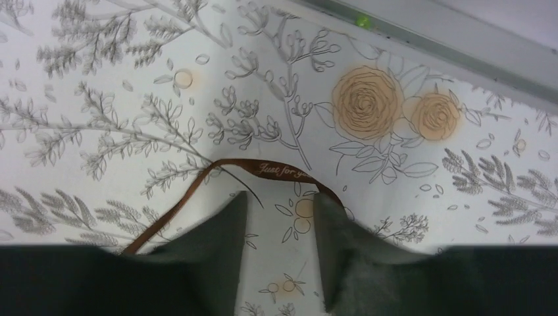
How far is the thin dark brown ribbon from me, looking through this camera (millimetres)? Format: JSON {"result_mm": 153}
